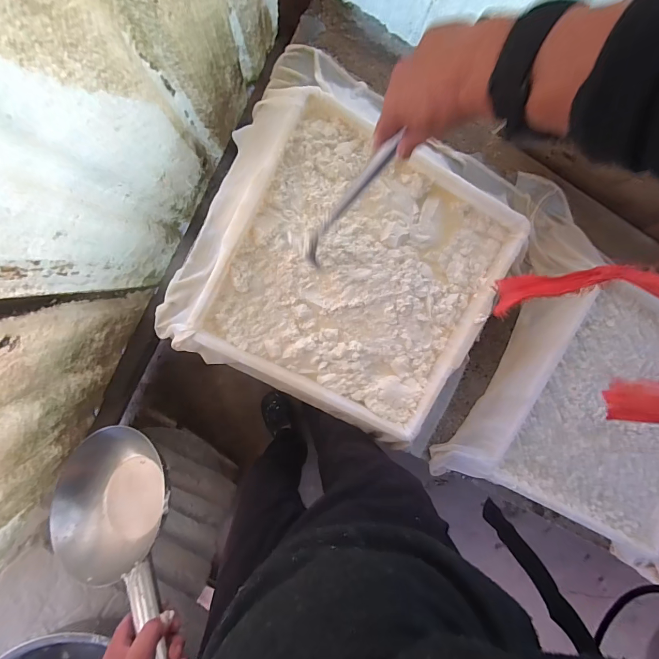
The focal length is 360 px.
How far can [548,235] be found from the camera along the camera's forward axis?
32.73 inches

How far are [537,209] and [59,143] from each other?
898 mm

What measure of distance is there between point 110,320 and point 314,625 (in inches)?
32.29

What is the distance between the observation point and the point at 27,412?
0.716 metres

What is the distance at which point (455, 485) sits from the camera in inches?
54.35

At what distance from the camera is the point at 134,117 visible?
0.584 metres

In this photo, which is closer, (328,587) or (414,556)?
(328,587)

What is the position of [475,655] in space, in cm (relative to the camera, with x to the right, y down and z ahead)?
(7.2, 16.1, 17.7)

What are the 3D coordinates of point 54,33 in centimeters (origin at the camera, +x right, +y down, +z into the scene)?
(-29.7, -31.9, 38.8)

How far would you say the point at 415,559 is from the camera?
32.9 centimetres

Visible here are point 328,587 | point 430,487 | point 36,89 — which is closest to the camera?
point 328,587

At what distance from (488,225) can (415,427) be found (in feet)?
1.406

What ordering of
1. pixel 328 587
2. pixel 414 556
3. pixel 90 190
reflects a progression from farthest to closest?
pixel 90 190 > pixel 414 556 > pixel 328 587

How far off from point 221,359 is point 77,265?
29.6cm

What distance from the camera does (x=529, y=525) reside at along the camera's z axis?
5.251ft

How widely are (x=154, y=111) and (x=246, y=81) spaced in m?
0.598

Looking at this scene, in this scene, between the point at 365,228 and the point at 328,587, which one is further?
the point at 365,228

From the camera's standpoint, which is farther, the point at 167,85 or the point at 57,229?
the point at 167,85

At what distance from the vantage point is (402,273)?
0.693 meters

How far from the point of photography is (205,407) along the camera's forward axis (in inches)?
50.34

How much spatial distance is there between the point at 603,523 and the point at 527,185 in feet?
2.766

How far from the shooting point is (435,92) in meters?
0.275

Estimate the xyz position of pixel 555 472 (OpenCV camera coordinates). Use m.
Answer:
(0.522, 0.330, 0.832)
